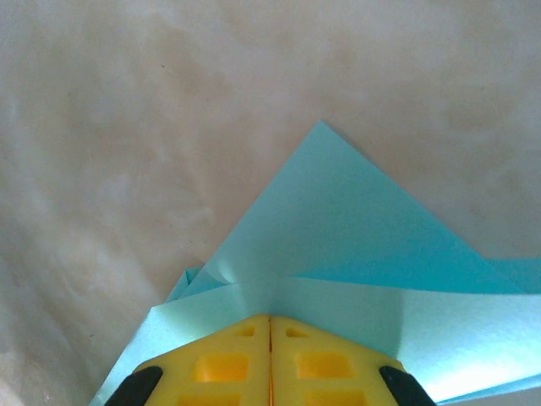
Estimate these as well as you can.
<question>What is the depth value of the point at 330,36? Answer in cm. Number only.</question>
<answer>7.6</answer>
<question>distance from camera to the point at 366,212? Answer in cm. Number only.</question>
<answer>7.6</answer>
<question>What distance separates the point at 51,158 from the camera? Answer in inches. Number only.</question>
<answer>4.7</answer>
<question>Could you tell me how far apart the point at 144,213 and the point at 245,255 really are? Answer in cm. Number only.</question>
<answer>3.8</answer>
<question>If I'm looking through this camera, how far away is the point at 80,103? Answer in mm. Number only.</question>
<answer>109</answer>
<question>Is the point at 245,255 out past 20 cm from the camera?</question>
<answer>no</answer>
